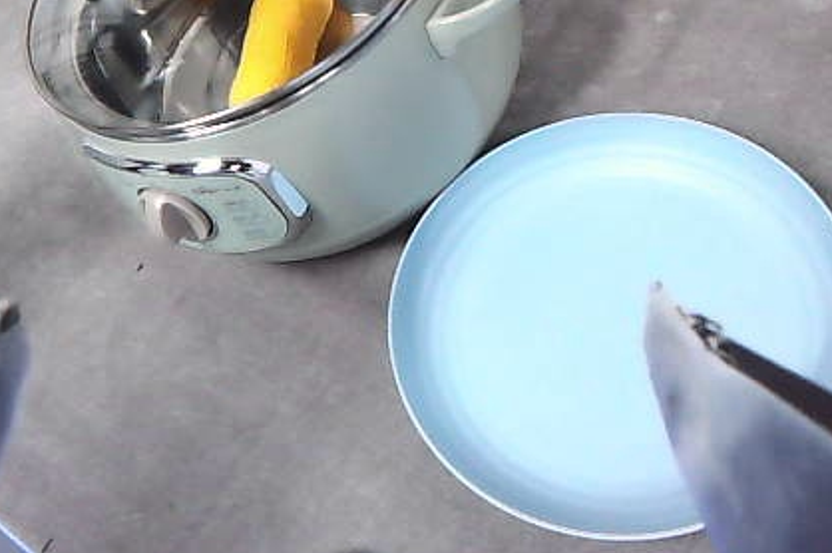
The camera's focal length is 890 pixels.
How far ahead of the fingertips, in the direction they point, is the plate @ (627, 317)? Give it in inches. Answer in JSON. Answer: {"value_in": 9.3}
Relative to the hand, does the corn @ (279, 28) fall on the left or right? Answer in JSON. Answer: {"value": "left"}
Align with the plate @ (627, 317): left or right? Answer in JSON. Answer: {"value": "right"}
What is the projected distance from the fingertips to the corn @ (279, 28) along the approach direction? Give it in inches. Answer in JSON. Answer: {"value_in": 14.3}
